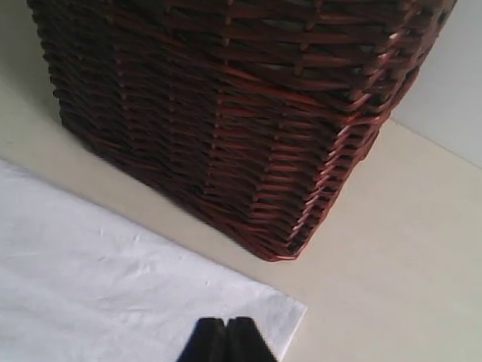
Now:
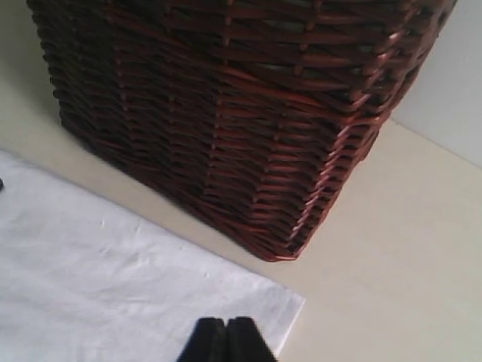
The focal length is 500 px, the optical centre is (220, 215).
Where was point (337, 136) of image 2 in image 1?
[337, 135]
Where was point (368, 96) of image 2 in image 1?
[368, 96]
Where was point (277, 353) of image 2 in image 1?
[279, 359]
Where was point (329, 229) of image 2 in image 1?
[331, 233]
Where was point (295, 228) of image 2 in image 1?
[295, 228]
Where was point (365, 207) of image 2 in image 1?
[366, 209]
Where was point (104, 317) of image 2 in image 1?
[104, 325]
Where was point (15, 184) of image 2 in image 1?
[12, 192]
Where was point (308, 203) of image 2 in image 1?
[308, 203]
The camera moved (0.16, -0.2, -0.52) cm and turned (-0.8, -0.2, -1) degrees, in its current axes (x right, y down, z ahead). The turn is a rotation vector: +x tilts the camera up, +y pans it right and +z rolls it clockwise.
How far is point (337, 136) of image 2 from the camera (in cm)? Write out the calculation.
Match in image 1: (337, 135)
Lens distortion: small
With the camera's turn undone = (337, 135) rotated by (0.8, 0.2, 1) degrees = (341, 130)
Disparity in y = 130 - 136 = -6 px, too small to triangulate
Depth by eye: about 30.6 cm
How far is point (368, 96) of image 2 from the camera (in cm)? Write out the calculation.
Match in image 1: (368, 96)
Lens distortion: small
With the camera's turn undone = (368, 96) rotated by (0.8, 0.2, 1) degrees = (373, 91)
Disparity in x = 373 - 368 = 5 px, too small to triangulate
Depth by eye: about 28.8 cm
